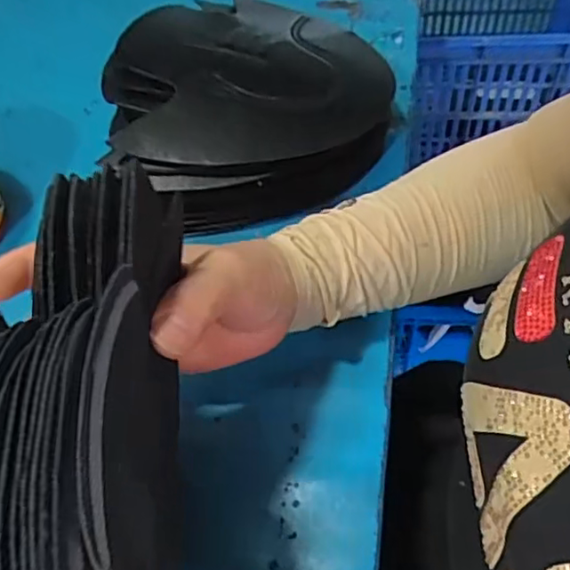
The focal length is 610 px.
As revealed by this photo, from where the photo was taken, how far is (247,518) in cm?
31.4

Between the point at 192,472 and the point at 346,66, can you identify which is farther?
the point at 346,66

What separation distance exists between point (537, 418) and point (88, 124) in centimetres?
44.2

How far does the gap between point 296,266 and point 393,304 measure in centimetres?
7.8

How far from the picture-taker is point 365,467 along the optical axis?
1.068 ft

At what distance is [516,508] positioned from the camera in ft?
0.687

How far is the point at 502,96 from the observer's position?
76.6 cm

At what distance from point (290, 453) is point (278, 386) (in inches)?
1.62

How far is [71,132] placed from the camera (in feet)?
1.724

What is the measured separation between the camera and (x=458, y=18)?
1.052m

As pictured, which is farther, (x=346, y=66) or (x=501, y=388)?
(x=346, y=66)

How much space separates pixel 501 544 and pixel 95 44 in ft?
1.709

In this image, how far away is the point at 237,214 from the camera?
418 millimetres

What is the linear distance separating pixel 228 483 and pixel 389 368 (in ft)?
0.361

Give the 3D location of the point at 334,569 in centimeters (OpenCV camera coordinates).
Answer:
(2.4, 13.7, 29.7)

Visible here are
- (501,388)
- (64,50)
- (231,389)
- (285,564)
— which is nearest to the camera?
(501,388)

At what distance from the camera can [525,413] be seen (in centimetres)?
21.7

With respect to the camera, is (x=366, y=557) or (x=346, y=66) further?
(x=346, y=66)

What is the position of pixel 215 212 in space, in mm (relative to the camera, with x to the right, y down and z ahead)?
(-47, -49, 412)

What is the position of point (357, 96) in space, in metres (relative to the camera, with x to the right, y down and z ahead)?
(0.050, -0.128, 0.413)

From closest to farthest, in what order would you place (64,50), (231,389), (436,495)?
(231,389), (436,495), (64,50)

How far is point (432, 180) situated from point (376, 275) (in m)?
0.075

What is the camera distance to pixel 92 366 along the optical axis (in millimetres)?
158
